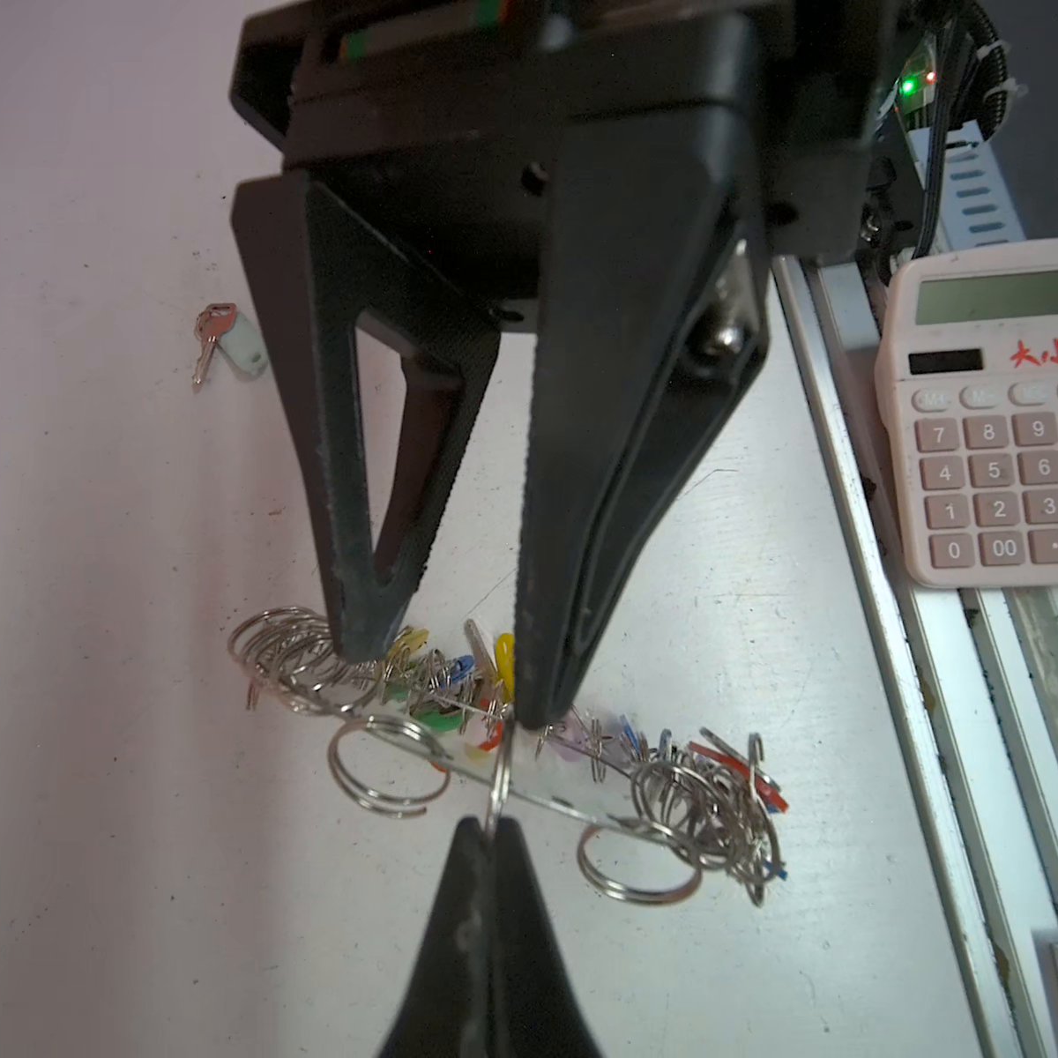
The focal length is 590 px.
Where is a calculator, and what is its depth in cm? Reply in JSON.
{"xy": [1018, 368], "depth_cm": 28.0}
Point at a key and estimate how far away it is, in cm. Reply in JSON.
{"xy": [219, 314], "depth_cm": 36.4}
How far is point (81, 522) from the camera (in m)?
0.34
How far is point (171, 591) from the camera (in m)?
0.33
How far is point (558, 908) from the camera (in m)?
0.27
